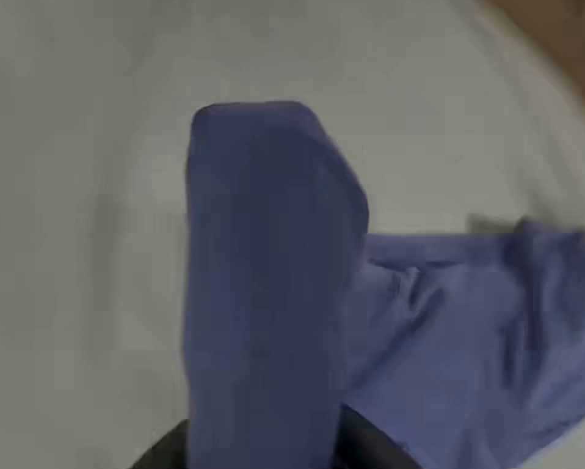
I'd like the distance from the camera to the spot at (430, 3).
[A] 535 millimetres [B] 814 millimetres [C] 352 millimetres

A

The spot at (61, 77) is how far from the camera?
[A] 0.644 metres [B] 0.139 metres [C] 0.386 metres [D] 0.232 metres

D

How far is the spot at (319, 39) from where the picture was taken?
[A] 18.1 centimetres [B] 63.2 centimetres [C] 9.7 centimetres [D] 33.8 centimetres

D

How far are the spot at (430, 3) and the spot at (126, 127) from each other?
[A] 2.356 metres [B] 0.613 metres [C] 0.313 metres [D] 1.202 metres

B

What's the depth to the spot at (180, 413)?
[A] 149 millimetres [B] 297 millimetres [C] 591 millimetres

A

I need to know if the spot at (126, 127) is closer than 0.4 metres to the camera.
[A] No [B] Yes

B

